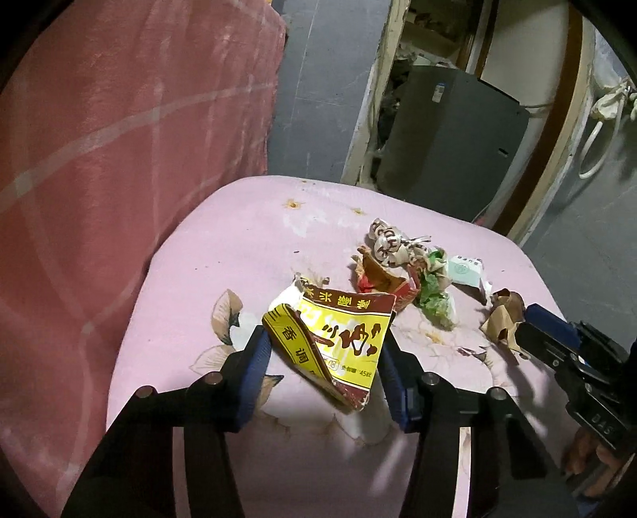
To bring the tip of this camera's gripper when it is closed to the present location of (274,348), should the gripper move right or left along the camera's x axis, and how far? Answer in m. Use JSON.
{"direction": "left", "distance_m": 0.023}

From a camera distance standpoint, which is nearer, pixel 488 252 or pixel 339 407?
pixel 339 407

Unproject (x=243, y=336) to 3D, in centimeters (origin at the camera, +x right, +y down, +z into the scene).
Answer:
(-4.0, 3.6, 12.1)

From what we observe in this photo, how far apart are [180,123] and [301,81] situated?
1.427ft

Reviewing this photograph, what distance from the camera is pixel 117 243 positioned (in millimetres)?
116

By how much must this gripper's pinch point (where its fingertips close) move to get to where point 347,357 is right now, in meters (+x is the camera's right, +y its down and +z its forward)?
(0.014, 0.008, -0.019)

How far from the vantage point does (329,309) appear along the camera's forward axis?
0.13m

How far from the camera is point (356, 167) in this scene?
614mm

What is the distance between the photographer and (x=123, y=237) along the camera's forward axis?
0.398ft

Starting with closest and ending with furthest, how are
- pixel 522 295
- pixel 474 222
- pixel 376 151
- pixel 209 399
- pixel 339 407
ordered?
pixel 209 399 → pixel 339 407 → pixel 522 295 → pixel 474 222 → pixel 376 151

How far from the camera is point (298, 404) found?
0.343ft

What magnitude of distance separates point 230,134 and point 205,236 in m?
0.17

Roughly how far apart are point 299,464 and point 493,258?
297 mm

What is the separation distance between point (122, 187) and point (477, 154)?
121.5 cm

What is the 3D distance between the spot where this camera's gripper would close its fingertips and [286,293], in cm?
3.0

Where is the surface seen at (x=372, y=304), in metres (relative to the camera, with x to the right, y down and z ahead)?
(0.027, 0.018, 0.120)

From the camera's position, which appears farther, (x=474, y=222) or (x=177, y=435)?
(x=474, y=222)

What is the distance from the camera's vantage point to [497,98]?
644mm

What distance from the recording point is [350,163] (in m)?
0.60

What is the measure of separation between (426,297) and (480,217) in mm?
1216

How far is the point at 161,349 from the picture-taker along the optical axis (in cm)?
10.8

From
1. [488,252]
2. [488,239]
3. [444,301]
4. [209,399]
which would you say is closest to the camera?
[209,399]

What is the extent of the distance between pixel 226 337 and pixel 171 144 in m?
0.15

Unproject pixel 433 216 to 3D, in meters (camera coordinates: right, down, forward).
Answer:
(0.149, -0.068, 0.293)

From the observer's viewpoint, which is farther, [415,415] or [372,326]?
[372,326]

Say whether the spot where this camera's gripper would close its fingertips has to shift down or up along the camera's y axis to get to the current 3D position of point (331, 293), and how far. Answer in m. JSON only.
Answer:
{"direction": "up", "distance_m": 0.021}

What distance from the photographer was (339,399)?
0.11 meters
